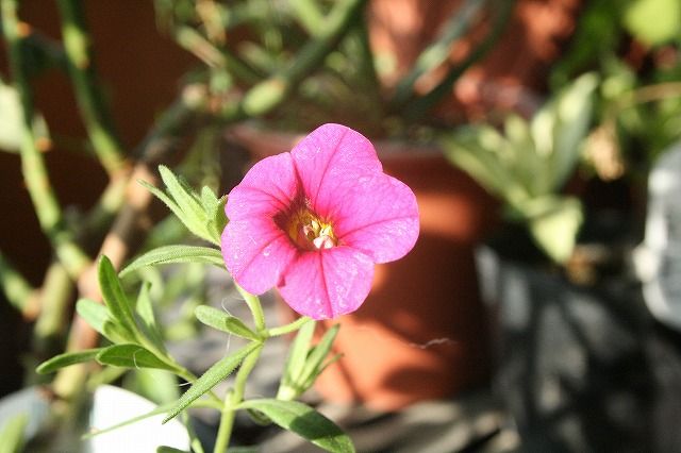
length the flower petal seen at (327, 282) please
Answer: I'd guess 1.4 centimeters.
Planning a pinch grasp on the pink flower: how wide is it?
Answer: roughly 2.9 centimeters
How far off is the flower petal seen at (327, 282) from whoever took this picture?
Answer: 15.4 centimeters, roughly.
